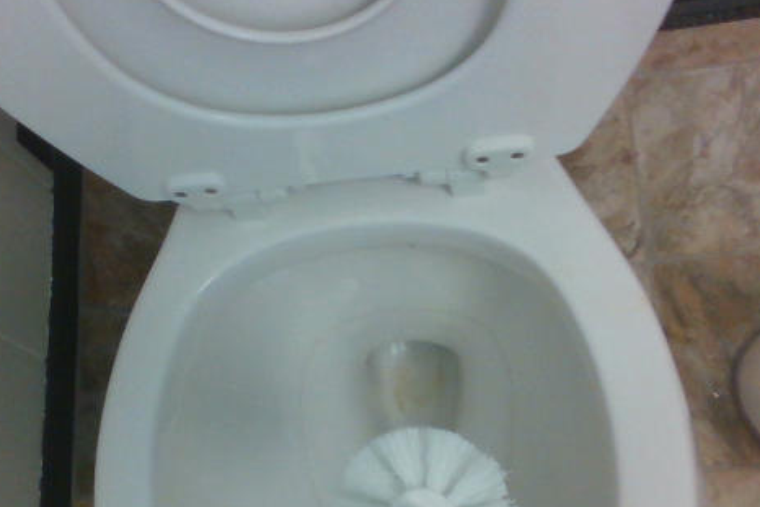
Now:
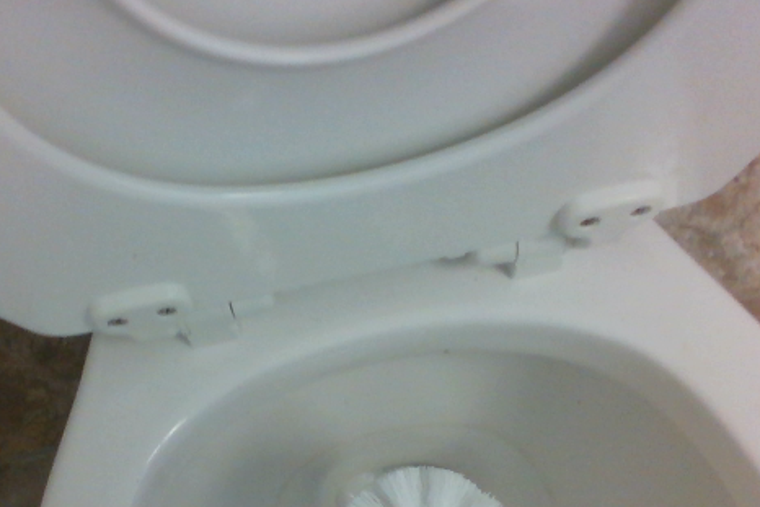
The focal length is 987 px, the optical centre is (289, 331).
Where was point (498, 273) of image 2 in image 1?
[443, 191]
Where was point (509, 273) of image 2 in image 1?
[450, 192]
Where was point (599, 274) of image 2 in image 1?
[510, 200]
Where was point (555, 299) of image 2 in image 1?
[479, 215]
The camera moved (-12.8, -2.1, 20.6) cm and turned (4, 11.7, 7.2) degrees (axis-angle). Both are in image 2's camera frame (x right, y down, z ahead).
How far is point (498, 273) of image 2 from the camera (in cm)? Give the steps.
Same point in image 1: (443, 191)
Lens distortion: small
Without the rotation = (443, 191) rotated by (-4, -11.7, -7.2) degrees = (226, 256)
Disparity in x = 226 - 498 = -272 px
Pixels from centre = 226 - 289 = -63 px
Depth = (focal length * move right - pixels from centre * move ahead) / disparity = (987 * (-12.8) - (-63) * 20.6) / (-272) = (-12633.6 - (-1297.8)) / (-272) = -11335.8 / (-272) = 41.7 cm
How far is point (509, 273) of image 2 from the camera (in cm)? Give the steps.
Same point in image 1: (450, 192)
Lens distortion: small
Without the rotation = (450, 192) rotated by (-4, -11.7, -7.2) degrees = (233, 257)
Disparity in x = 233 - 509 = -276 px
Pixels from centre = 233 - 289 = -56 px
Depth = (focal length * move right - pixels from centre * move ahead) / disparity = (987 * (-12.8) - (-56) * 20.6) / (-276) = (-12633.6 - (-1153.6)) / (-276) = -11480 / (-276) = 41.6 cm
